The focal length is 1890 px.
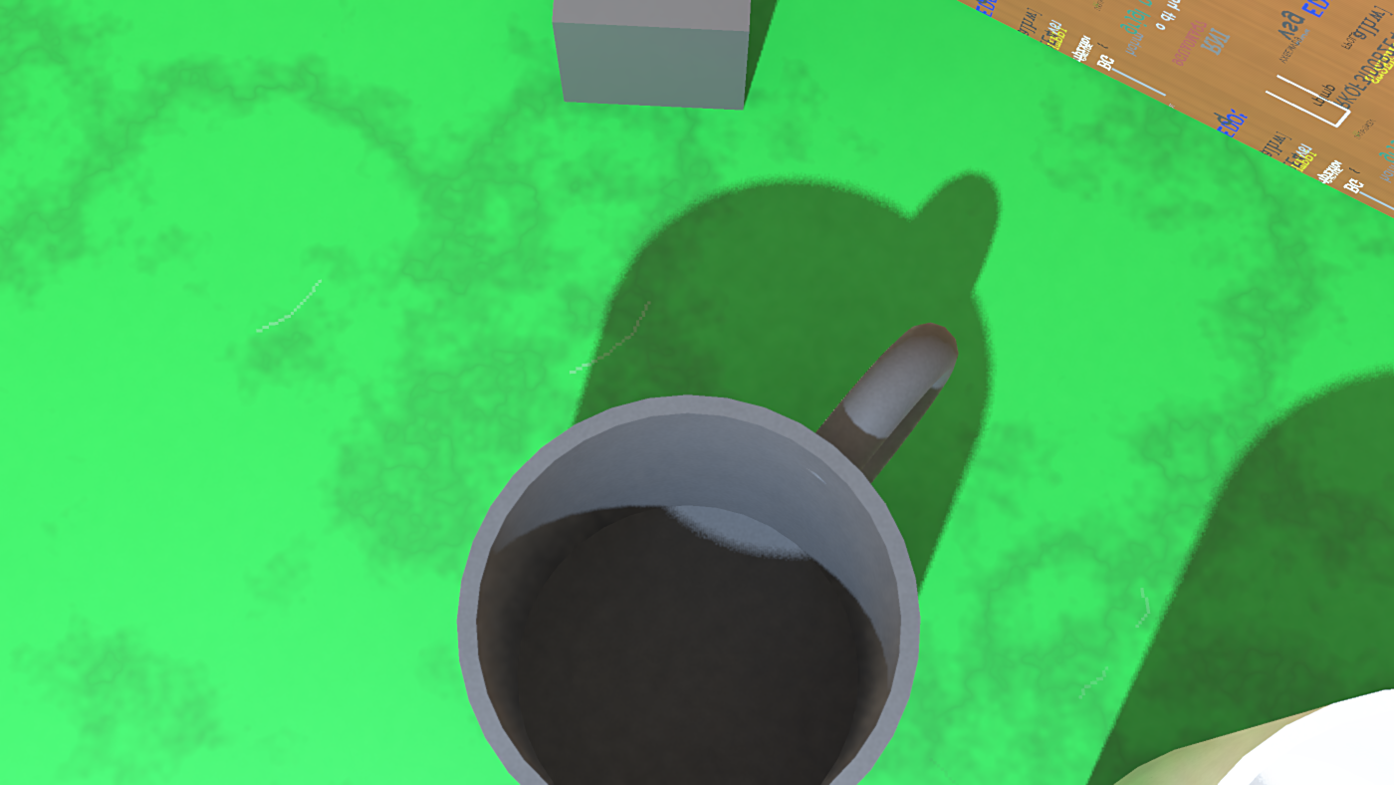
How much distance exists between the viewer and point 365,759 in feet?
1.20

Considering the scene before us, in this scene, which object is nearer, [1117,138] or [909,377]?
[909,377]

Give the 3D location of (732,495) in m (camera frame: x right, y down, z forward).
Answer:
(0.007, 0.020, 0.359)

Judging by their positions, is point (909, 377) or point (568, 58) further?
point (568, 58)

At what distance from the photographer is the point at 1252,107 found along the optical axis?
38.3 cm

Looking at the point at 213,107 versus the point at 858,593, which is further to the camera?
the point at 213,107

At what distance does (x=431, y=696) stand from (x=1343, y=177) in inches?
8.38

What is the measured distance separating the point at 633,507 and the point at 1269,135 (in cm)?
15.2

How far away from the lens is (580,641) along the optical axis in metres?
0.37

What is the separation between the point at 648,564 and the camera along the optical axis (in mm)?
371

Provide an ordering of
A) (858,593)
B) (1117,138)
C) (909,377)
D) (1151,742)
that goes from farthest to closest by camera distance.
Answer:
(1117,138) → (1151,742) → (858,593) → (909,377)

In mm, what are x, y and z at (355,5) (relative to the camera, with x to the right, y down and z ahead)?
(-73, -83, 406)

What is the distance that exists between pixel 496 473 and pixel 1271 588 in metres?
0.16

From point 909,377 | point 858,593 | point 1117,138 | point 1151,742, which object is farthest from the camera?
point 1117,138

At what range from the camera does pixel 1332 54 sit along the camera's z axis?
1.154 ft

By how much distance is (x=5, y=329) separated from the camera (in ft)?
1.27

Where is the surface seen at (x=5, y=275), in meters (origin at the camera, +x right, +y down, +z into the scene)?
(-0.142, -0.024, 0.390)

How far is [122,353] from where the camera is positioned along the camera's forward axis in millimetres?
386

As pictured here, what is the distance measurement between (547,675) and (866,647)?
63 millimetres

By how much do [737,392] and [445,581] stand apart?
2.74 inches

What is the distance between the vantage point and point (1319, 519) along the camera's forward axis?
14.90 inches

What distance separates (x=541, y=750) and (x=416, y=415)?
0.07 meters

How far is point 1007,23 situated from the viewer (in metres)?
0.40
